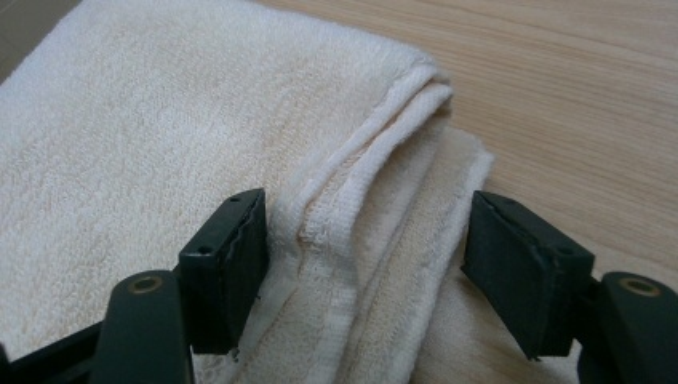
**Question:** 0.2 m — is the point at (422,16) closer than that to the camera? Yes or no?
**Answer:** yes

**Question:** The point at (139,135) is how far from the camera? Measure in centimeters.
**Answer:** 9.1

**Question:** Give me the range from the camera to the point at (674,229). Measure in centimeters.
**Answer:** 10.5

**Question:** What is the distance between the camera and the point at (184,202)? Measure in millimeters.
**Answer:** 84

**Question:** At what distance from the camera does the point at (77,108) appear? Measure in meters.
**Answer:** 0.093

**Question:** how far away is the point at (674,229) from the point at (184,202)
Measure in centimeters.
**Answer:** 14.1

